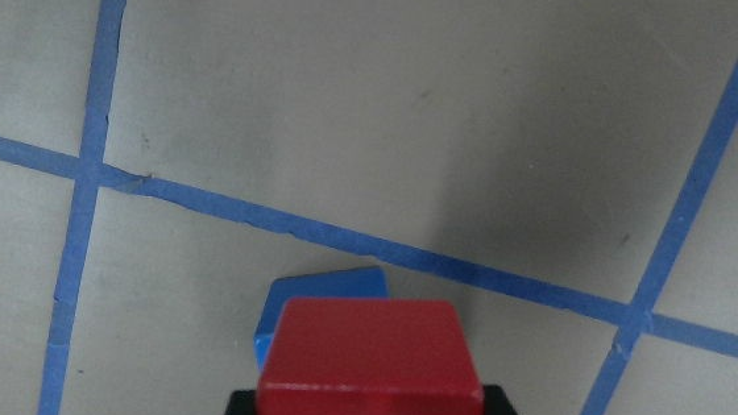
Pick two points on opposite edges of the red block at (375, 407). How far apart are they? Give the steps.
Actual size ≈ 4.8 cm
Edge pixels: (257, 407), (481, 407)
Size in the image = 481 - 257 = 224 px
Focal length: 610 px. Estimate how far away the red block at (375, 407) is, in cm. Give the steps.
Distance from the camera = focal length × actual size / size in the image = 610 × 4.8 / 224 = 13.1 cm
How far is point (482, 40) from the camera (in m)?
0.231
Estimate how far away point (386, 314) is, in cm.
16.7
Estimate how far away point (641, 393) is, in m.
0.268
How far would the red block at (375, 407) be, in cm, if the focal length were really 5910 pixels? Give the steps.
Distance from the camera = focal length × actual size / size in the image = 5910 × 4.8 / 224 = 126.6 cm
